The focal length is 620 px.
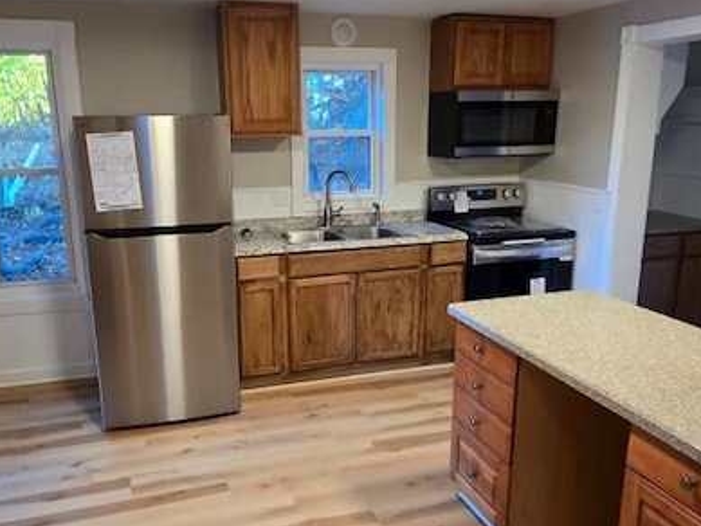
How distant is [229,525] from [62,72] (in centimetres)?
272

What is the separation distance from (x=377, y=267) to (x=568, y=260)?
1391 mm

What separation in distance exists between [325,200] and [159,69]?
1369 mm

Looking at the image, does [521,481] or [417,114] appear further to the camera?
[417,114]

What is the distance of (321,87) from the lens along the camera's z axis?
423cm

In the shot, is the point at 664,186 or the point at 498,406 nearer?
the point at 498,406

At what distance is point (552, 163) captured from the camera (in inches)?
178

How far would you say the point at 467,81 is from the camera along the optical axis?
4189 millimetres

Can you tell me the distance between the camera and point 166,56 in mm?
3733

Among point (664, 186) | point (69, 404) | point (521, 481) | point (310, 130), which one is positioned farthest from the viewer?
point (664, 186)

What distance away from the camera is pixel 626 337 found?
7.00 ft

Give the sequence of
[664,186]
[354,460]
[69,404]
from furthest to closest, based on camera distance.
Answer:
1. [664,186]
2. [69,404]
3. [354,460]

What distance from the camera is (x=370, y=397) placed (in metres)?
3.74

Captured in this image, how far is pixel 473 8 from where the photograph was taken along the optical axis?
3930 mm

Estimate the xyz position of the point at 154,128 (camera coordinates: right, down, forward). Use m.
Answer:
(-0.97, -0.66, 2.99)

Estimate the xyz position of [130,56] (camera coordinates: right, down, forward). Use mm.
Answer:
(-1333, -1247, 3661)

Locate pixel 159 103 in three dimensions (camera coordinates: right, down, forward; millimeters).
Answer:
(-1192, -992, 3774)

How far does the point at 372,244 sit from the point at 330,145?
35.3 inches

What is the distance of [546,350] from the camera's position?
2.02 m

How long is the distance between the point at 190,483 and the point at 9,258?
196 cm

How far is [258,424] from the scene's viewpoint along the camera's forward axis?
3369 millimetres

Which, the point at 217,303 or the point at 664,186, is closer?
the point at 217,303

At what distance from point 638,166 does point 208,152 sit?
2633 millimetres
